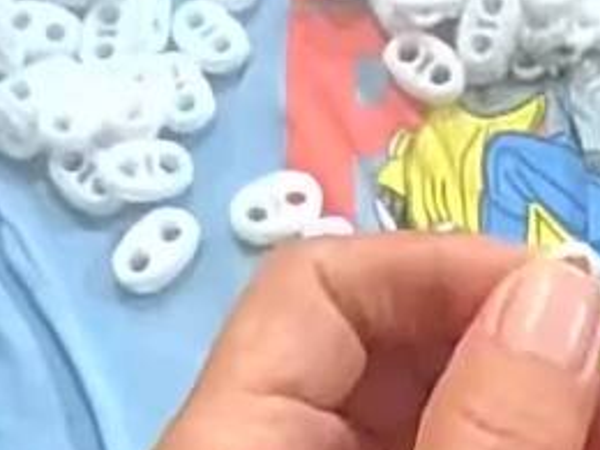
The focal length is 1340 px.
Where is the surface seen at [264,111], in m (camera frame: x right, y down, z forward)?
(-0.009, -0.029, 0.340)

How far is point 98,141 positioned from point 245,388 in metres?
0.147

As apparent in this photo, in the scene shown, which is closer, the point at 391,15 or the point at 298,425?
the point at 298,425

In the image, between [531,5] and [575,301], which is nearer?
[575,301]

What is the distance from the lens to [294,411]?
0.200 meters

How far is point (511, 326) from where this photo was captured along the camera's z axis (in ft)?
0.645

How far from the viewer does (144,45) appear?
34.7 cm

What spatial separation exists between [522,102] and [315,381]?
15.2cm

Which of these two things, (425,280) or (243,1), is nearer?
(425,280)

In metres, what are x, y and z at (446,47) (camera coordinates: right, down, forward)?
(0.037, -0.045, 0.334)

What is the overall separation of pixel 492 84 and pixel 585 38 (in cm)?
2.6

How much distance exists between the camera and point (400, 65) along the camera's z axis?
0.337 m

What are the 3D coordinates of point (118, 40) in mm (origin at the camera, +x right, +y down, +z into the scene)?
(-46, -47, 348)

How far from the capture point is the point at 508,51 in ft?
1.089

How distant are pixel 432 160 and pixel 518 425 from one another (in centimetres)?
15.5

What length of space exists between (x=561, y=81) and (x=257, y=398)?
166 millimetres

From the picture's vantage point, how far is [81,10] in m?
0.353

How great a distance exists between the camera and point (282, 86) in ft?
1.126

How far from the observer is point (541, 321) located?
7.78 inches

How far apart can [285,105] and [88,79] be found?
0.162ft

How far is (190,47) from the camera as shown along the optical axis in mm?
345
